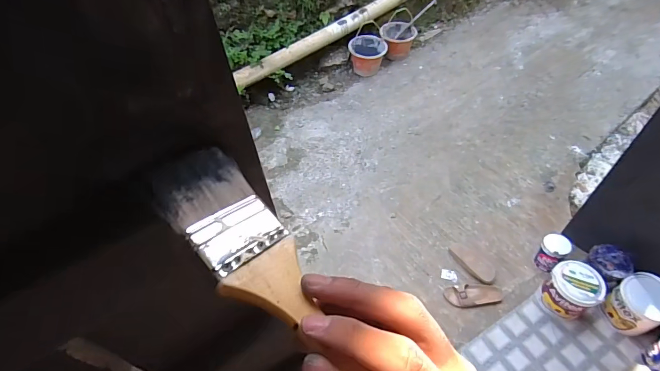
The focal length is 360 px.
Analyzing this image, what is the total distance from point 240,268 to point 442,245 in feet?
5.89

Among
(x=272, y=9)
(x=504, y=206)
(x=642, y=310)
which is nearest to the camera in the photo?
(x=642, y=310)

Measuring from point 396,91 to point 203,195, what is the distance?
2.65 m

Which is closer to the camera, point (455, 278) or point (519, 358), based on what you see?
point (519, 358)

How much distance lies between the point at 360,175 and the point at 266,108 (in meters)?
0.99

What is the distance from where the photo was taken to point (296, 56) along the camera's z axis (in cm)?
260.1

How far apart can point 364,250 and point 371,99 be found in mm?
1211

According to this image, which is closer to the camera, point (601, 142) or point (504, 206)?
point (504, 206)

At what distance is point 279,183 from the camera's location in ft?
7.15

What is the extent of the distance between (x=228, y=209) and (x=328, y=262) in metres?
1.69

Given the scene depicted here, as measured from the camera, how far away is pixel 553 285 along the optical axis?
1.51 meters

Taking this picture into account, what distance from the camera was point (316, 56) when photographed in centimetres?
281.8

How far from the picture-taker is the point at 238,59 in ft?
8.01

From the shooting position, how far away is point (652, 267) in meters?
1.50

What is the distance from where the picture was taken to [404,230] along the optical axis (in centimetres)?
191.2

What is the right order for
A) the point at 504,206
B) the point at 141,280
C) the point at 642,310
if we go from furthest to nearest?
the point at 504,206
the point at 642,310
the point at 141,280

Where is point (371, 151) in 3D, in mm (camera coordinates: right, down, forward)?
(264, -216, 2309)

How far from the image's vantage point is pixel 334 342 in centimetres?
15.8

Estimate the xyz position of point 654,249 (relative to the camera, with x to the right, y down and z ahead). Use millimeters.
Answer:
(1310, 260, 1475)

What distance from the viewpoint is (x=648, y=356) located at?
145.5cm

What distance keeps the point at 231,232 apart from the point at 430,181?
2060mm

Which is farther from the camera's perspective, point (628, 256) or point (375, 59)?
point (375, 59)

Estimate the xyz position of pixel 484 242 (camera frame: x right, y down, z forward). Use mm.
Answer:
(785, 291, 1853)
